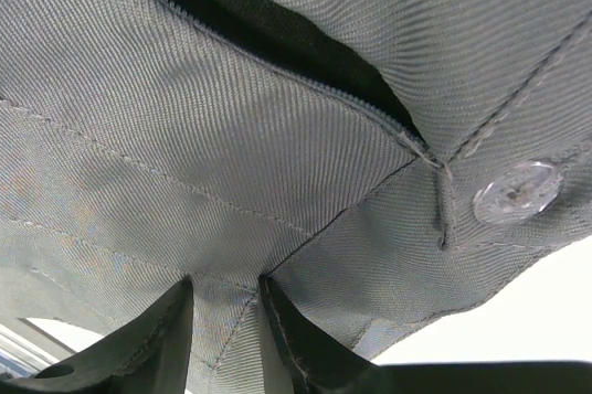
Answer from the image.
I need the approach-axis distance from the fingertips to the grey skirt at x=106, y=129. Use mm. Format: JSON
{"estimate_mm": 8}
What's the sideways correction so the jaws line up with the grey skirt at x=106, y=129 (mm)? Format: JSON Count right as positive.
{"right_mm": -28}
